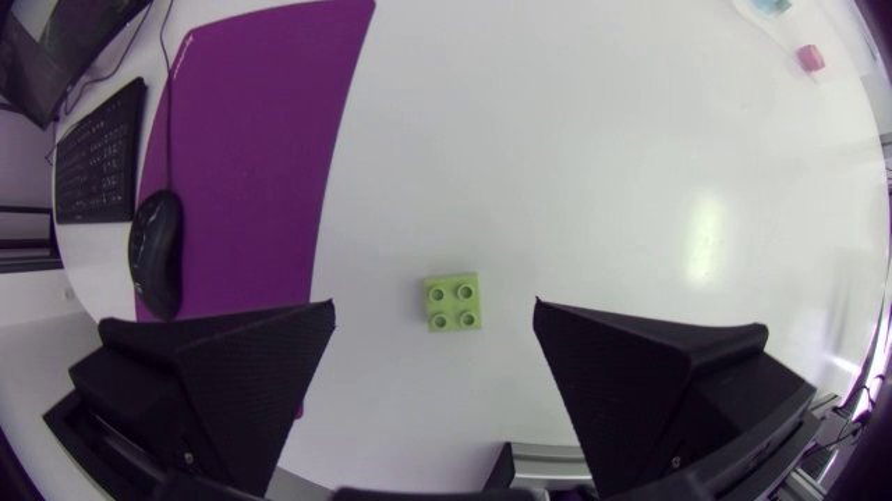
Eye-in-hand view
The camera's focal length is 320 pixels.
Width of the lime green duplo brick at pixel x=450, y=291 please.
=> 31 millimetres
